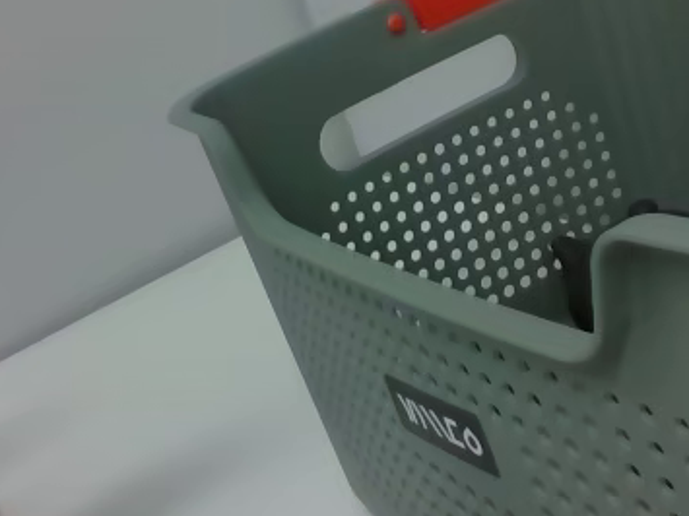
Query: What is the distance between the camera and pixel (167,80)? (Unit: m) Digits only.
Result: 0.874
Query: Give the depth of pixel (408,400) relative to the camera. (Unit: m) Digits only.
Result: 0.385
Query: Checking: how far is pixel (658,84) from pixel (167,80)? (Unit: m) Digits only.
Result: 0.420
